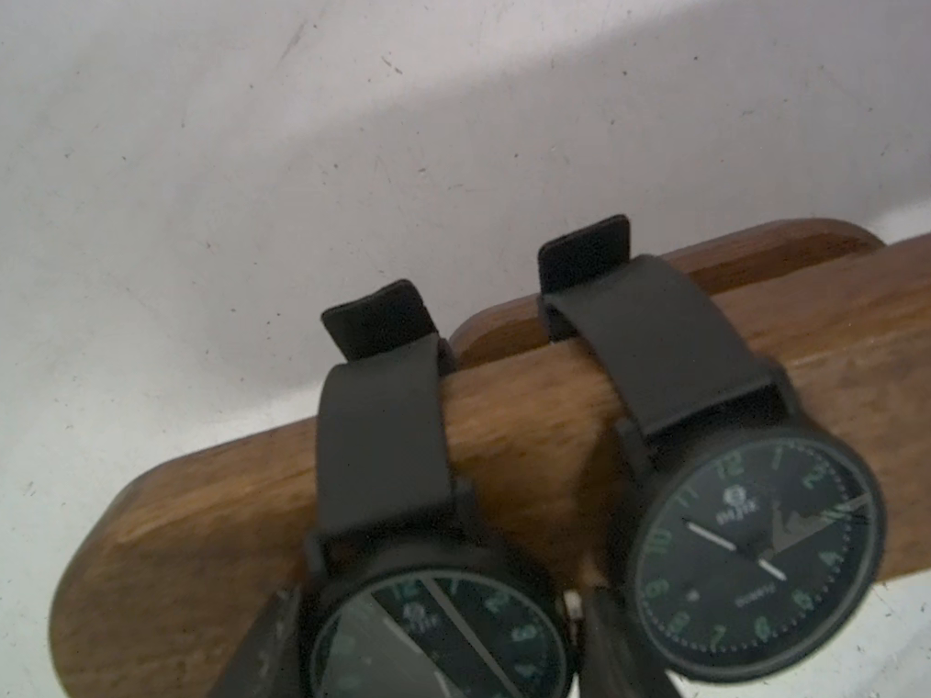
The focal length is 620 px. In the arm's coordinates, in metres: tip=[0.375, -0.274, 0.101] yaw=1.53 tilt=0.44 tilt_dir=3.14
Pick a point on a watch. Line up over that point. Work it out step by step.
Watch: at (402, 533)
Spot straight below the gripper: (432, 615)
Error right in the picture: about -0.004 m
Error up in the picture: about 0.017 m
Picture right, in the arm's axes = (cos(yaw), sin(yaw)) = (cos(1.53), sin(1.53)) = (0.041, 0.999)
Picture up, in the arm's axes = (-sin(yaw), cos(yaw)) = (-0.999, 0.041)
Move = error right * picture right + error up * picture up = -0.004 * (0.041, 0.999) + 0.017 * (-0.999, 0.041) = (-0.017, -0.003) m
New position = tip + move = (0.375, -0.274) + (-0.017, -0.003) = (0.358, -0.277) m
Distance to move = sqrt((-0.017)^2 + (-0.003)^2) = 0.017 m
Lined up before the move (within 0.02 m)? 0.017 < 0.02, so yes
